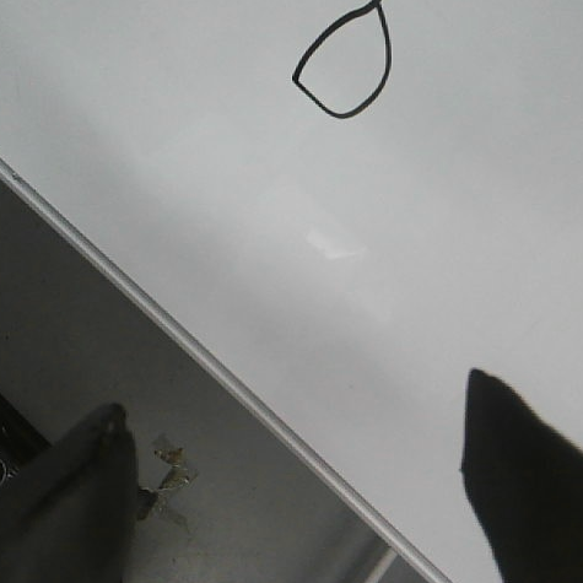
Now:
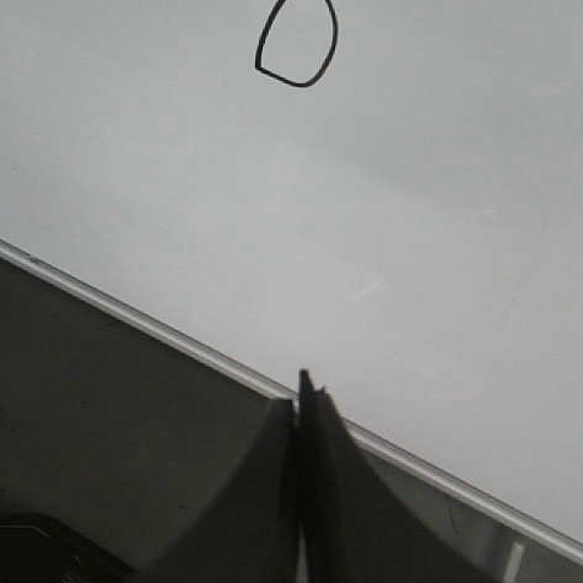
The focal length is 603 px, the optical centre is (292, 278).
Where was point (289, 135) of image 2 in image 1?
[309, 158]
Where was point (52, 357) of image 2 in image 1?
[20, 228]
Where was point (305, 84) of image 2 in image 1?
[344, 115]
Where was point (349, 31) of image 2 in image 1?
[400, 82]
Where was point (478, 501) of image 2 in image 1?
[384, 529]
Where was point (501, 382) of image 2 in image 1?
[440, 445]
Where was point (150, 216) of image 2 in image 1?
[147, 181]
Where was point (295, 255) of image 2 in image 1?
[281, 269]
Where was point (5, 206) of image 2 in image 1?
[0, 117]
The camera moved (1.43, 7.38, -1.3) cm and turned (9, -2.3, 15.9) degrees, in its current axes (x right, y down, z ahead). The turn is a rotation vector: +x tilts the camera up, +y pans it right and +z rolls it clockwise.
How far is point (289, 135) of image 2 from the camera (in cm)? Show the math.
Same point in image 1: (309, 158)
Lens distortion: small
Without the rotation = (309, 158) rotated by (-9, 2.3, -15.9) degrees = (312, 250)
Parallax in y = 250 - 135 = 115 px
Pixels from centre = 250 - 278 = -28 px
Depth = (focal length × move down - pixels from centre × move ahead) / parallax = (603 × 7.38 - (-28) × (-1.3)) / 115 = (4450.14 - 36.4) / 115 = 4413.74 / 115 = 38.4 cm
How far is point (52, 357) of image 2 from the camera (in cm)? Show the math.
Same point in image 1: (20, 228)
Lens distortion: small
Without the rotation = (20, 228) rotated by (-9, 2.3, -15.9) degrees = (56, 394)
Parallax in y = 394 - 357 = 37 px
Pixels from centre = 394 - 278 = 116 px
Depth = (focal length × move down - pixels from centre × move ahead) / parallax = (603 × 7.38 - 116 × (-1.3)) / 37 = (4450.14 - (-150.8)) / 37 = 4600.94 / 37 = 124.3 cm
